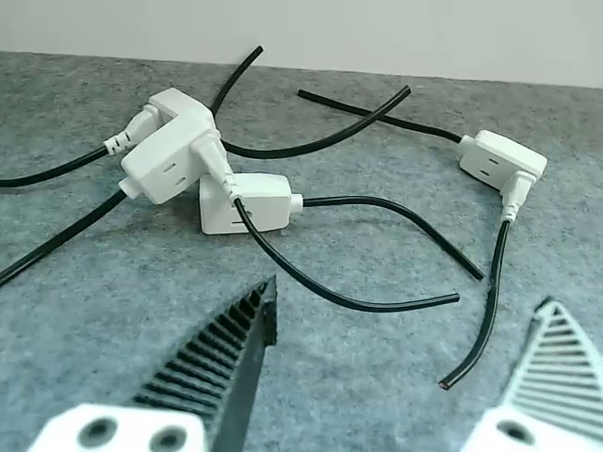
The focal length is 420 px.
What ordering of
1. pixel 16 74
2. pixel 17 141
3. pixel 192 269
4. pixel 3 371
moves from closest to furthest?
1. pixel 3 371
2. pixel 192 269
3. pixel 17 141
4. pixel 16 74

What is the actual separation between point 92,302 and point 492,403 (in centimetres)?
19.1

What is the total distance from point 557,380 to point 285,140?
24.9 cm

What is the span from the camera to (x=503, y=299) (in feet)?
0.782

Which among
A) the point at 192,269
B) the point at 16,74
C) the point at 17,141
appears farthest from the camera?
the point at 16,74

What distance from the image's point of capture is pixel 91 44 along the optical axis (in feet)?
1.092

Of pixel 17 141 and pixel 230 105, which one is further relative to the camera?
pixel 230 105

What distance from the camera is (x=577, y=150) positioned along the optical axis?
35.3cm

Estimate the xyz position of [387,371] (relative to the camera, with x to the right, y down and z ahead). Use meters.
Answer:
(0.040, 0.068, 0.199)

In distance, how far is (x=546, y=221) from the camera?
28.9cm

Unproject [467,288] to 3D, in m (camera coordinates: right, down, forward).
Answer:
(0.093, 0.035, 0.240)

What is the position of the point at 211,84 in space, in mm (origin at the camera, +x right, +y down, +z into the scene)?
(-71, -112, 336)

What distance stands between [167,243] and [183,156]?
48 mm

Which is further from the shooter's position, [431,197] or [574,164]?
[574,164]

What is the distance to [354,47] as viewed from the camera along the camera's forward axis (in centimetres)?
36.7

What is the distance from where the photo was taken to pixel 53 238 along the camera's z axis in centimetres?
21.3

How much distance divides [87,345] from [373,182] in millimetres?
193

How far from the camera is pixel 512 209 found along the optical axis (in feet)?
0.881

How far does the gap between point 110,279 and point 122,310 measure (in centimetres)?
1.9

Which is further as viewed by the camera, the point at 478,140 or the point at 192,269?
the point at 478,140

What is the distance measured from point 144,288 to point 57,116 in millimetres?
154

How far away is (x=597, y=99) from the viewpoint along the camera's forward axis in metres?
0.420

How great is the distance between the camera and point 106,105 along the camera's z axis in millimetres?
299
